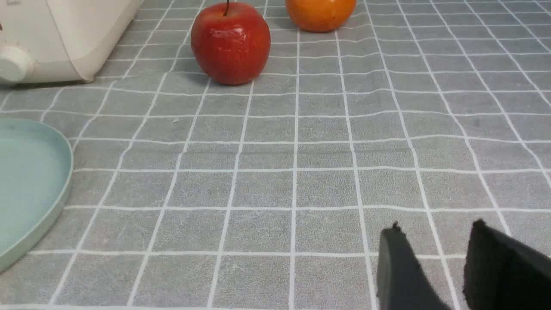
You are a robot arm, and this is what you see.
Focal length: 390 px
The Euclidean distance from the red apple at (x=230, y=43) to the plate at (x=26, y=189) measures 215 mm.
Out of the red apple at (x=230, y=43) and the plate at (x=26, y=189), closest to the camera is the plate.
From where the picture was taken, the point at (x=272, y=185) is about 306 mm away.
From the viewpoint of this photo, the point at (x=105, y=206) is 295 mm away.
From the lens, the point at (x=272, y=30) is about 524 mm away.
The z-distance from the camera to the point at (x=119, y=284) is 247 mm.
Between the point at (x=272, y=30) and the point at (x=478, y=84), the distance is 265 mm.
